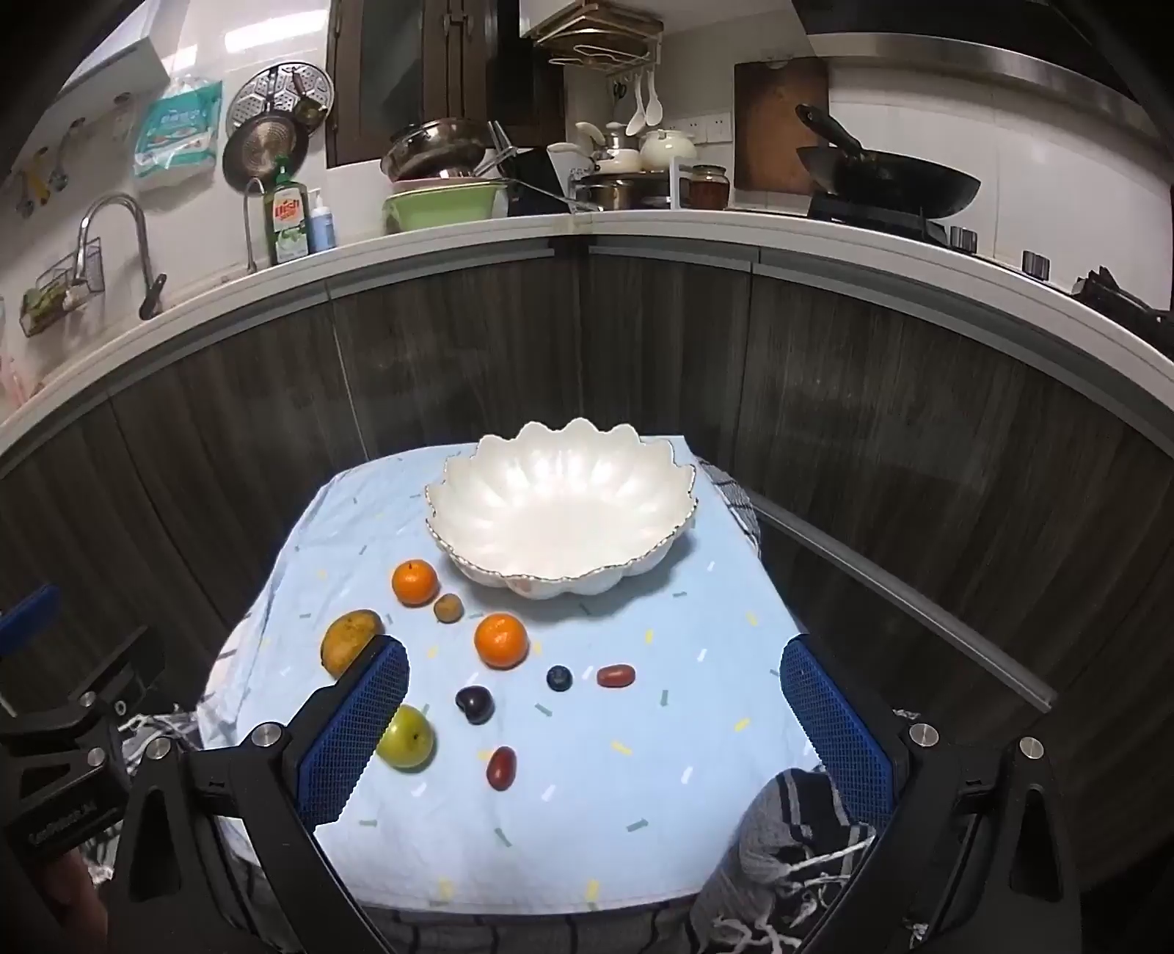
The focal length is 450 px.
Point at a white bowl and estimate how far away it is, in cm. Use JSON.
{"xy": [577, 508], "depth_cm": 53.2}
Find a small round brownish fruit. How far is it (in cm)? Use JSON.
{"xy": [446, 607], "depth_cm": 39.2}
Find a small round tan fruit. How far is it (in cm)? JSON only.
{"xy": [352, 630], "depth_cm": 34.8}
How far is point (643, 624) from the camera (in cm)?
39.2
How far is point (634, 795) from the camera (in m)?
0.261
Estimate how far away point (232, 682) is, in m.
0.309
